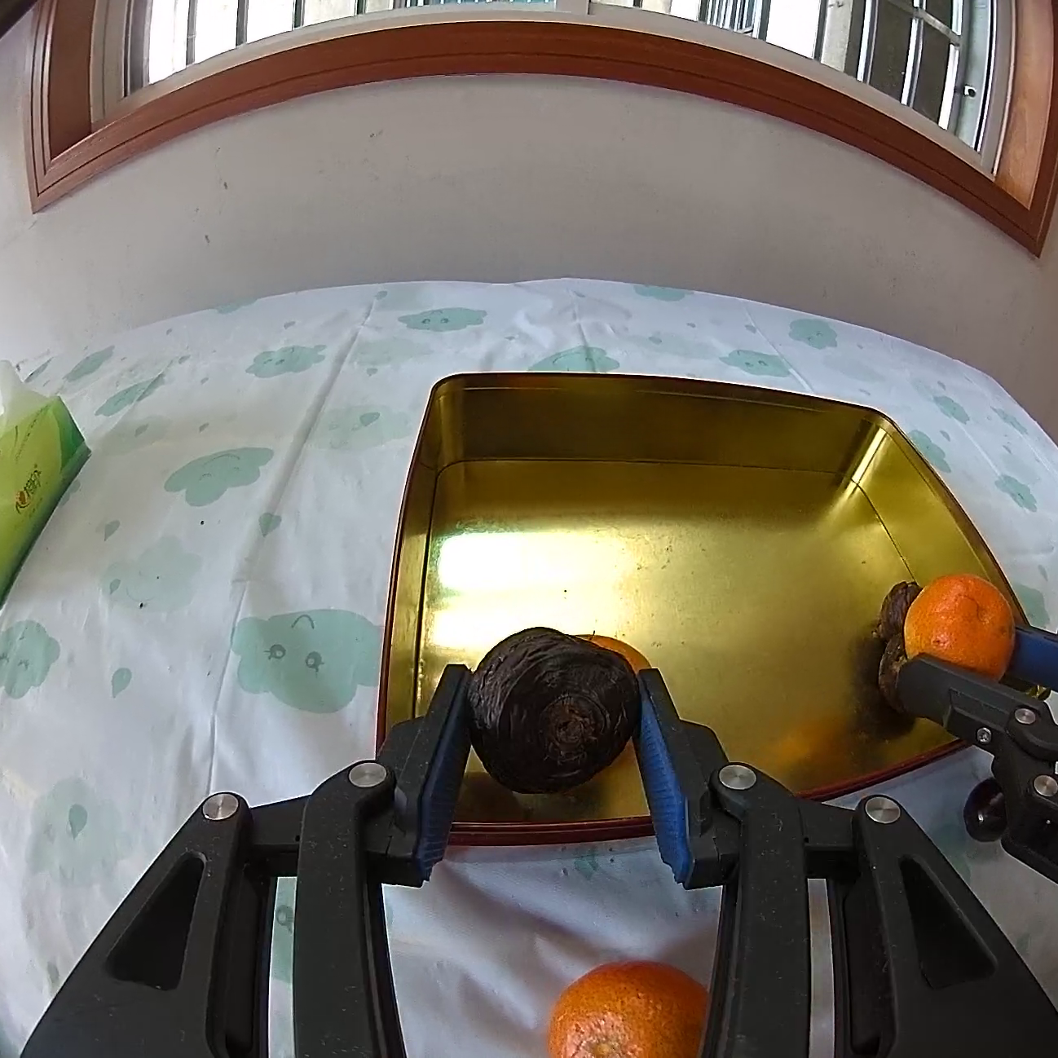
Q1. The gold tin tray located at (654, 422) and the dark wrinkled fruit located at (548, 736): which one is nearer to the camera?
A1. The closer one is the dark wrinkled fruit.

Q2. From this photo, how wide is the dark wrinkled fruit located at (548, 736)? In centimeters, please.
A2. That'd be about 3.7 cm.

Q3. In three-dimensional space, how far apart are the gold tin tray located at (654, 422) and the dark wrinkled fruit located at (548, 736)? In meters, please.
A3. Around 0.170 m, point to point.

